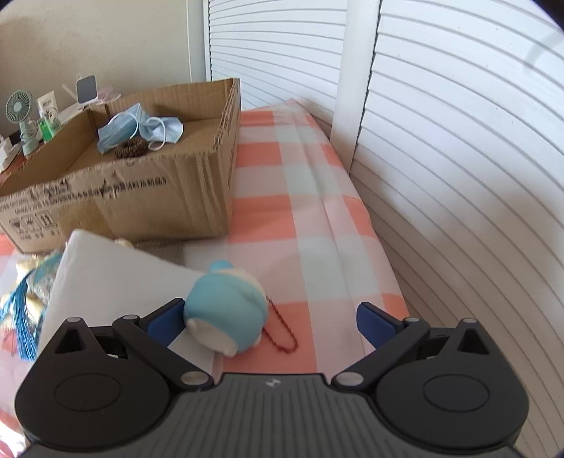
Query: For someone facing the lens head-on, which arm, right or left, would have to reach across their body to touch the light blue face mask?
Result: Left.
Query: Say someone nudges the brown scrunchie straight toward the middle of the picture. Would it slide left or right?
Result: Right.
